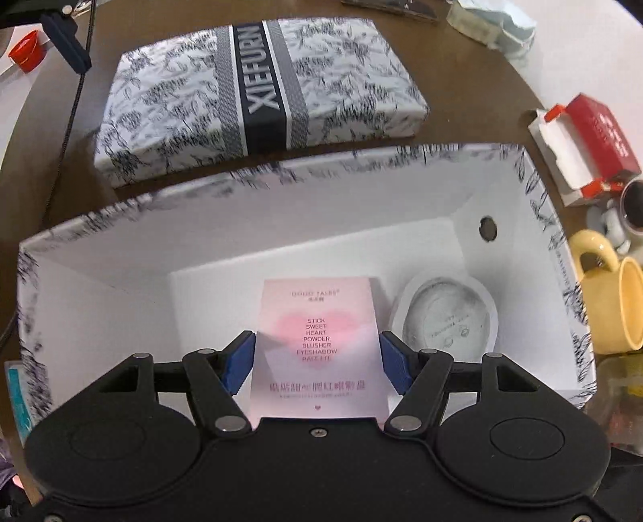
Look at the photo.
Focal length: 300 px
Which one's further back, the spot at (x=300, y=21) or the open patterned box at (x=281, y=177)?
The spot at (x=300, y=21).
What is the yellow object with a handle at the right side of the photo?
It is a yellow mug.
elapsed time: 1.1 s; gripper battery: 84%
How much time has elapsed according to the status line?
1.1 s
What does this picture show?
A black gripper with blue-padded fingers reaches over an open white box with a floral-patterned rim that holds a pink package and a round white container, on a brown table with other items around it.
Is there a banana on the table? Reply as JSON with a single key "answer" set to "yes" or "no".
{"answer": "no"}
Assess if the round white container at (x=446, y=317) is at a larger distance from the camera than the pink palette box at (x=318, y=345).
Yes.
